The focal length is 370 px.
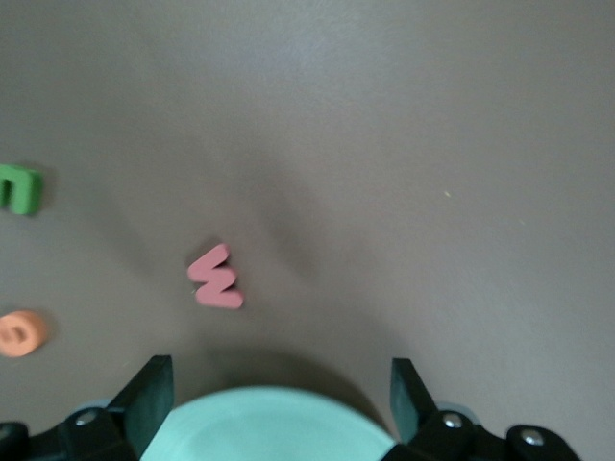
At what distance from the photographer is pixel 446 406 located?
0.227 metres

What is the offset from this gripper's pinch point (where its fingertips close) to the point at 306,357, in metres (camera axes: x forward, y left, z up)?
(0.057, -0.009, -0.015)

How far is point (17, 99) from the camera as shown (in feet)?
0.635

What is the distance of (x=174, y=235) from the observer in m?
0.208

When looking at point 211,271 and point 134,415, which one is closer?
point 134,415

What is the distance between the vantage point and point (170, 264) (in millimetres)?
211

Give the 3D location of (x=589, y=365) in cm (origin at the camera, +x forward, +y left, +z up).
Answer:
(22.2, -16.9, -8.1)

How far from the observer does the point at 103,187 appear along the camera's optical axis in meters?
0.203

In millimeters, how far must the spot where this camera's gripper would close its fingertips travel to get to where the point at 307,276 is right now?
60

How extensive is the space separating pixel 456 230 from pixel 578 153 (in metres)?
0.076

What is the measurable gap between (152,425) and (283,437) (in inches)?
4.60

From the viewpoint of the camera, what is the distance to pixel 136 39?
0.188 m

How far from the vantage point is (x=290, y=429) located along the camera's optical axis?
223 mm

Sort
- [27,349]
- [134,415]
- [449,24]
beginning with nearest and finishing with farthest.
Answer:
[134,415]
[449,24]
[27,349]

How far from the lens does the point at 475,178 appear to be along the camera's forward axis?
0.660 ft

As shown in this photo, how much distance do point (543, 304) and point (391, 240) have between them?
9.9 centimetres

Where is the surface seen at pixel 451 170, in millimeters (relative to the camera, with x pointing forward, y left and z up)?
(200, -76, 33)

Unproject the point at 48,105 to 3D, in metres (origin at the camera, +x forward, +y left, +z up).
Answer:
(0.194, 0.138, 0.067)

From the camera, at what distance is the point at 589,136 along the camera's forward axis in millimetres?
197

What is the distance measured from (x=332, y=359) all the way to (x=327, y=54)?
0.170 meters

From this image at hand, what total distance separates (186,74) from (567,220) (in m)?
0.221

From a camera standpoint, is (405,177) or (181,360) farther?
(181,360)

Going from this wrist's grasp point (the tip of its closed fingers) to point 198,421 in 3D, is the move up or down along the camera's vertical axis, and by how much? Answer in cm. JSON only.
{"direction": "down", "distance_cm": 5.1}

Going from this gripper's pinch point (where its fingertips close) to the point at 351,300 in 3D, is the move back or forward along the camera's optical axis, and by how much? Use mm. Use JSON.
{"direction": "forward", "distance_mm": 50}

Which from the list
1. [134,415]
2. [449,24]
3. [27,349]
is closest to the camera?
[134,415]

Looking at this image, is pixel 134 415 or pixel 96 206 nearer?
pixel 134 415

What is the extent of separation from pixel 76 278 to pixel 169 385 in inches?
4.25
